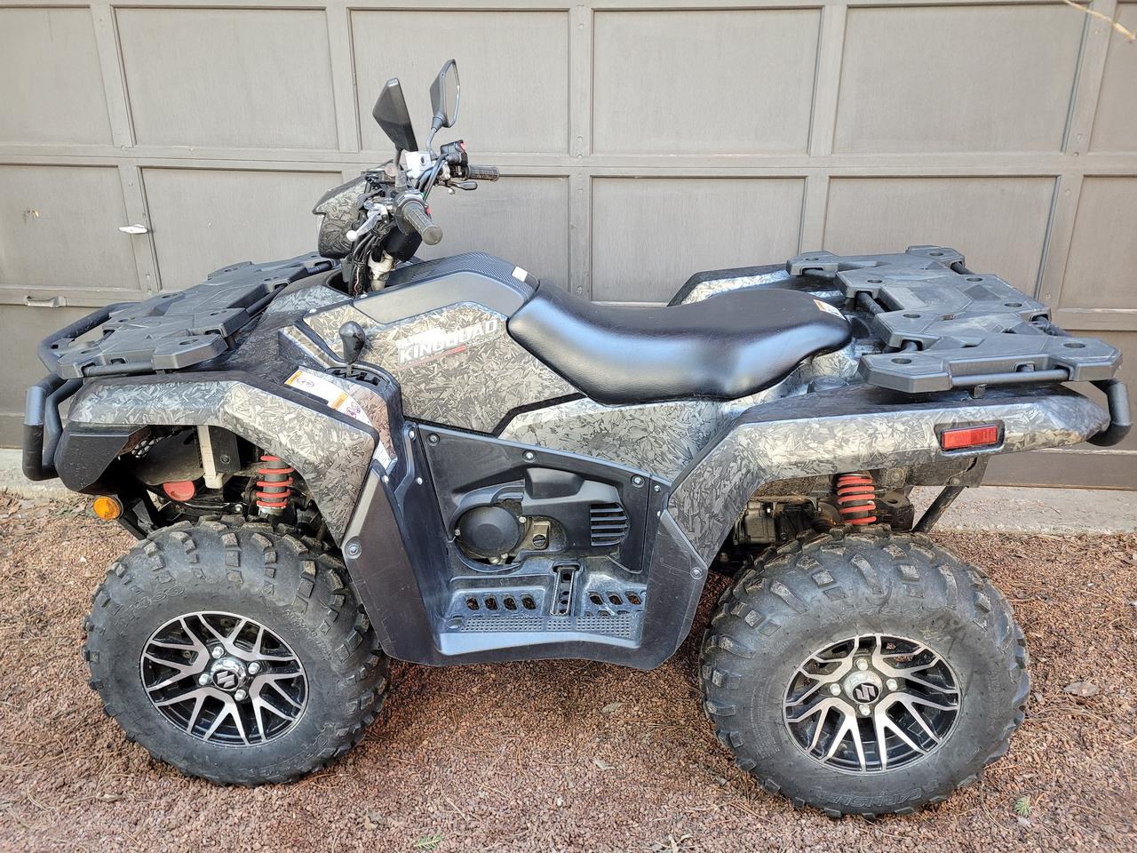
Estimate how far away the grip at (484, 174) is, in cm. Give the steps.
Endpoints: (468, 172), (500, 174)
Physical size: about 8.0 cm
Size in pixels = sqrt((500 - 468)^2 + (174 - 172)^2) = 32 px
Focal length: about 850 px
Distance from the camera = focal length * physical size / size in pixels = 850 * 8.0 / 32 = 212.5 cm
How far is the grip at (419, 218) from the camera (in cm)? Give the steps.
Endpoints: (402, 200), (441, 240)
Physical size: about 9.9 cm
Size in pixels = sqrt((441 - 402)^2 + (240 - 200)^2) = 56 px
Distance from the camera = focal length * physical size / size in pixels = 850 * 9.9 / 56 = 150.3 cm
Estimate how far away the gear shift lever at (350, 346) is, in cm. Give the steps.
Endpoints: (346, 321), (353, 363)
Physical size: about 8.8 cm
Size in pixels = sqrt((353 - 346)^2 + (363 - 321)^2) = 43 px
Distance from the camera = focal length * physical size / size in pixels = 850 * 8.8 / 43 = 174.0 cm
